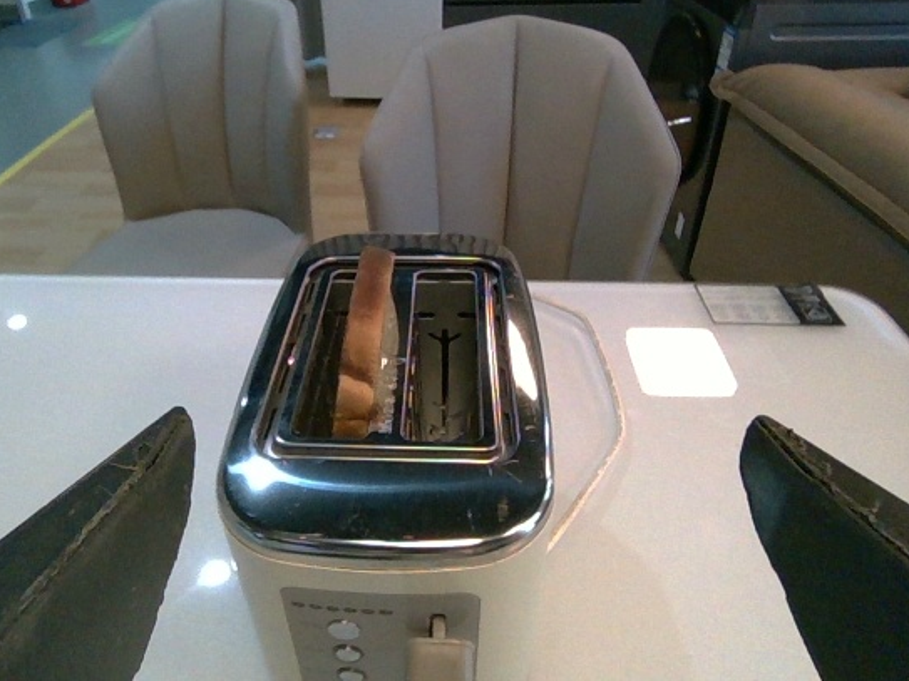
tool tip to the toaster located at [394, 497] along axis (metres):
0.121
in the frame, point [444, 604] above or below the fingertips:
below
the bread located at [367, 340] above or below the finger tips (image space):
above
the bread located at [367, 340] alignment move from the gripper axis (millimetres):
left: 31, then down: 118
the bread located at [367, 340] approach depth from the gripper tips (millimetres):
197
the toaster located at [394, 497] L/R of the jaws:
left
